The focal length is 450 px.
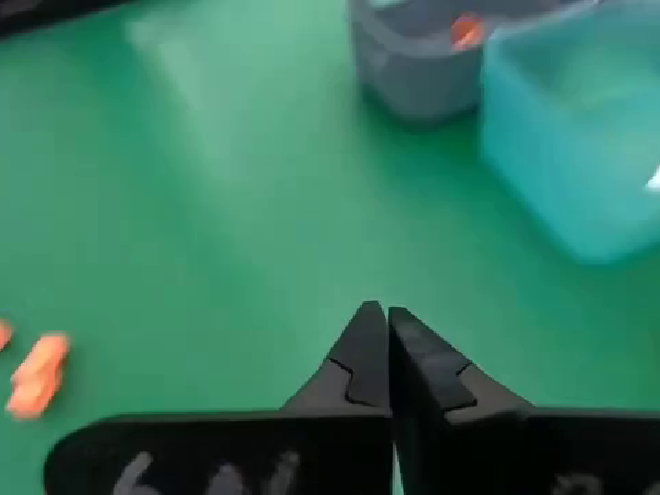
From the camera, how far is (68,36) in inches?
14.82

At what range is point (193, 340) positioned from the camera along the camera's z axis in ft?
0.720

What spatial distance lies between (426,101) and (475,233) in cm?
9.3

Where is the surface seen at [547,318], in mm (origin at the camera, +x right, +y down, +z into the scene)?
(106, 35, 214)

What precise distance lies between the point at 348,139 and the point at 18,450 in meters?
0.240

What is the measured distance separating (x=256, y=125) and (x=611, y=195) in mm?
218

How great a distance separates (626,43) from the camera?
0.280 m

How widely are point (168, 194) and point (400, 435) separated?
23.2cm

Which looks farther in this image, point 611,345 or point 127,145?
point 127,145

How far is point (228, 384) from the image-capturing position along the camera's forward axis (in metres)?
0.205

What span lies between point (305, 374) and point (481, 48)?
205 mm

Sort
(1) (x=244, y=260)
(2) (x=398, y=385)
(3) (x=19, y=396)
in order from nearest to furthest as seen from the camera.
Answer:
(2) (x=398, y=385) < (3) (x=19, y=396) < (1) (x=244, y=260)

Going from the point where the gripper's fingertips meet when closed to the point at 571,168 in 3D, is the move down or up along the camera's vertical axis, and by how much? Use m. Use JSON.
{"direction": "up", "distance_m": 0.057}

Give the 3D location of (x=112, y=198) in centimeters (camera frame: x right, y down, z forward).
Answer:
(-13.3, -3.0, 27.4)

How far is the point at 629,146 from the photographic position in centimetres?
27.3

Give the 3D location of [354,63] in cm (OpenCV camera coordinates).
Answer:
(1.9, -14.1, 34.2)

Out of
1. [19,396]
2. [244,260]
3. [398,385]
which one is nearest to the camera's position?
[398,385]

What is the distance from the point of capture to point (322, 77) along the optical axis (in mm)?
334

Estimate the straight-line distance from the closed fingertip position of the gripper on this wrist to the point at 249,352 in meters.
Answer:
0.121

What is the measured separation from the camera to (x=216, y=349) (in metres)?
0.216

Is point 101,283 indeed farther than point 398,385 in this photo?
Yes

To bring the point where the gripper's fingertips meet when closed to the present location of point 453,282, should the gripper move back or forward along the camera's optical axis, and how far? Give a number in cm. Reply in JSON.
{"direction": "forward", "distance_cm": 11.9}

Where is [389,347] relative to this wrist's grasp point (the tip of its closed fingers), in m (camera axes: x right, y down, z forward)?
(-0.002, 0.000, -0.027)

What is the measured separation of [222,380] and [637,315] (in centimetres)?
20.2

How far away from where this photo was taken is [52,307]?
0.765ft

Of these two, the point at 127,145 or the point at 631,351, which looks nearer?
the point at 631,351

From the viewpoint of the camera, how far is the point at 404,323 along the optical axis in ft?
0.296
